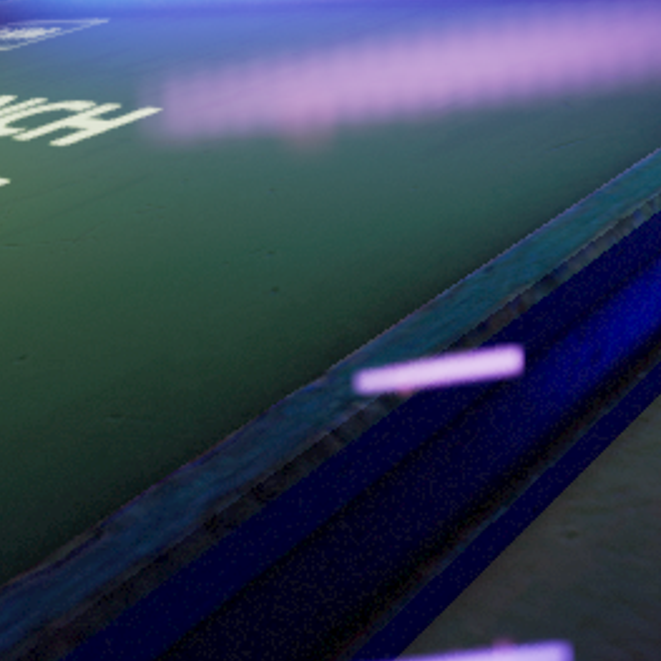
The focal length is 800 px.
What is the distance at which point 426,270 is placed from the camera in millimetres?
1671

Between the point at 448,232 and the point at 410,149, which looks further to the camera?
the point at 410,149

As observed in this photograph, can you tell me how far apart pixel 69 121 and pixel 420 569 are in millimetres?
3011

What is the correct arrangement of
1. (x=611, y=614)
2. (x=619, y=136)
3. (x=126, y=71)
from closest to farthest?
(x=611, y=614), (x=619, y=136), (x=126, y=71)

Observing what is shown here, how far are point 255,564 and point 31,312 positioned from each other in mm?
1196

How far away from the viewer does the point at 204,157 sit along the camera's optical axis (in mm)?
2787

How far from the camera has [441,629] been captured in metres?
1.64

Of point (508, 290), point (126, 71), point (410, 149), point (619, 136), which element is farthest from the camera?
point (126, 71)

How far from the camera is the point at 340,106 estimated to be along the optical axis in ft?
9.93

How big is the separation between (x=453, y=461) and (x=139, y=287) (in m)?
0.98

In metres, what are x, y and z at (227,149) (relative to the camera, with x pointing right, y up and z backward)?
(-0.30, 0.54, -2.82)

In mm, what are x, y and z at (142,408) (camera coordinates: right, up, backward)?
(-309, -141, -1418)

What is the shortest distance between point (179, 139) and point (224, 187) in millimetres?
684

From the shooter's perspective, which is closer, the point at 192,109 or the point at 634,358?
the point at 634,358

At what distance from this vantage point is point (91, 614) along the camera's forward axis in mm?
776

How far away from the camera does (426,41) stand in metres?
3.77

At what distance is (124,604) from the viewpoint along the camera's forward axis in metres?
0.79

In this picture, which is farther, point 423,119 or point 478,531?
point 423,119

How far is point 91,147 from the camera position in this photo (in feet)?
10.5

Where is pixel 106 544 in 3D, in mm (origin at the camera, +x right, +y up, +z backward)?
(-232, -229, -863)

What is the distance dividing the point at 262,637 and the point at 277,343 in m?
0.66

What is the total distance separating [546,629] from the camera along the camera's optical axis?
5.14 feet

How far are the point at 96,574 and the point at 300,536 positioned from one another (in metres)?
0.23
